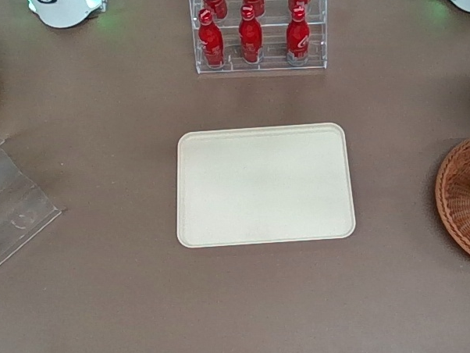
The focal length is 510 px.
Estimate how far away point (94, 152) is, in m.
1.17
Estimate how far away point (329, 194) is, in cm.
110.4
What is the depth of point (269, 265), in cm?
105.5
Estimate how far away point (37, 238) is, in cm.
109.9
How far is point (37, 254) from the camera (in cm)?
108.6
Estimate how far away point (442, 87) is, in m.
1.19
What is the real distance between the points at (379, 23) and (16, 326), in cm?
106.3
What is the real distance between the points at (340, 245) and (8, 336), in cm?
69.8
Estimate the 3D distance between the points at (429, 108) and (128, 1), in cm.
81.0
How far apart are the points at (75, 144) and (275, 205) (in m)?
0.49
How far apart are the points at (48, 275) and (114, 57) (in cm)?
54.0
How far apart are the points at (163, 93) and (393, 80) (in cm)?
54.8
